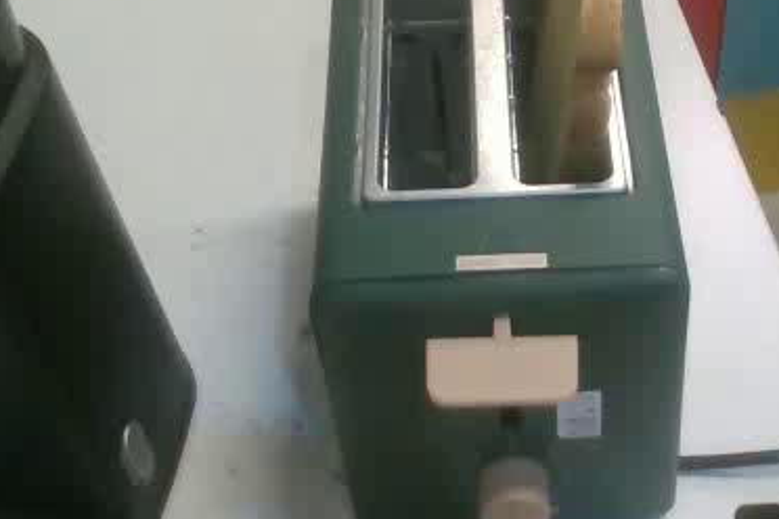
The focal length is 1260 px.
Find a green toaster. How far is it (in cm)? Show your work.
Location: (501, 314)
Edge pixels: (317, 229), (677, 229)
Span in the image = 677 − 317 = 360 px
True span ≈ 12.2 cm
Distance from the camera = focal length × true span / span in the image = 1260 × 12.2 / 360 = 42.7 cm
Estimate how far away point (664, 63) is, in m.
0.73
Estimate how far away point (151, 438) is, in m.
0.53
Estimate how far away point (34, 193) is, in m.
0.43
